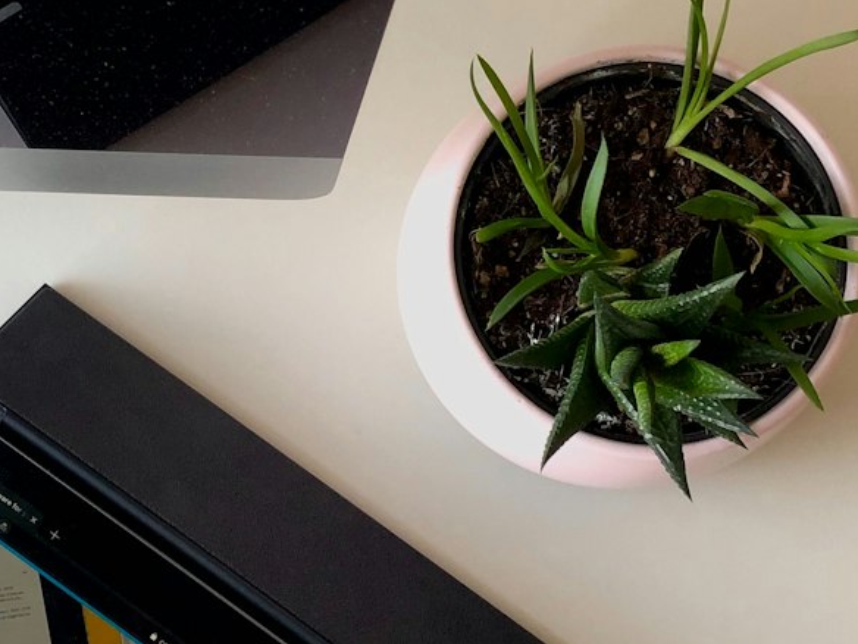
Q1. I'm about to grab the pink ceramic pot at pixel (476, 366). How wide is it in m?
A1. 0.153 m.

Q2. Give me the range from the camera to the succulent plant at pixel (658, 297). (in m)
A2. 0.649 m.

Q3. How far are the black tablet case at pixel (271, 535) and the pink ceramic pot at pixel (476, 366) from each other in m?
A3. 0.116 m.

